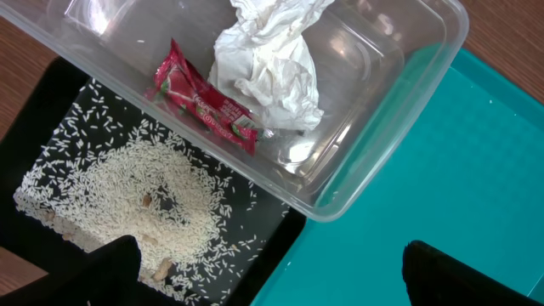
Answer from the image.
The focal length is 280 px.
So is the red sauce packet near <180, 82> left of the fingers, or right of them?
The red sauce packet near <180, 82>? left.

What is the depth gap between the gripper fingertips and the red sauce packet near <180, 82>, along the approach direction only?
Looks like 18.4 cm.

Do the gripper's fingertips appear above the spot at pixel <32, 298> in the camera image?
Yes.

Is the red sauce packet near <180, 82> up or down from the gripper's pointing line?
Go up.

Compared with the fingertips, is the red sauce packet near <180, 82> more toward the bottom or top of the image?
The red sauce packet near <180, 82> is nearer the top of the image than the fingertips.

